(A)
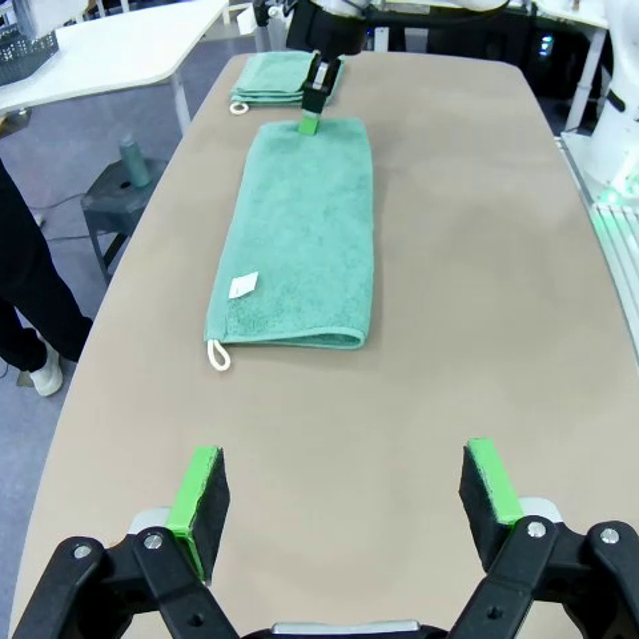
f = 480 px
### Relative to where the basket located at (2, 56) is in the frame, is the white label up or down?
down

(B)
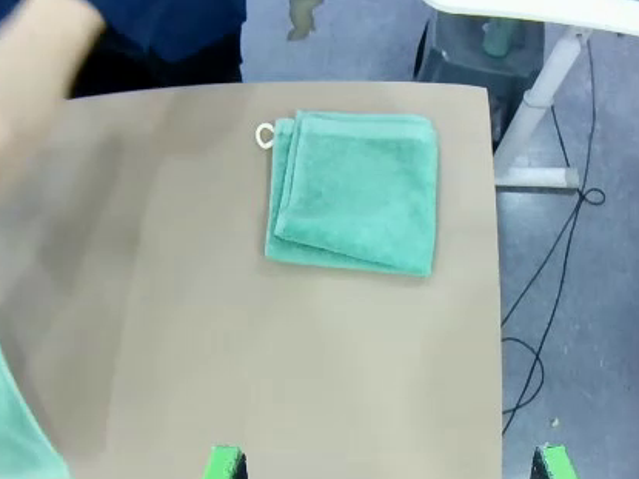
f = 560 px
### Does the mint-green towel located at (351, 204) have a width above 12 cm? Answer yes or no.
yes

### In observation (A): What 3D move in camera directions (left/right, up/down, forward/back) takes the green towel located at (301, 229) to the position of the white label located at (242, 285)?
5.9 cm to the left, 7.1 cm down and 5.0 cm back

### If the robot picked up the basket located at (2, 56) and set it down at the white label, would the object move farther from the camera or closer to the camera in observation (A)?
closer

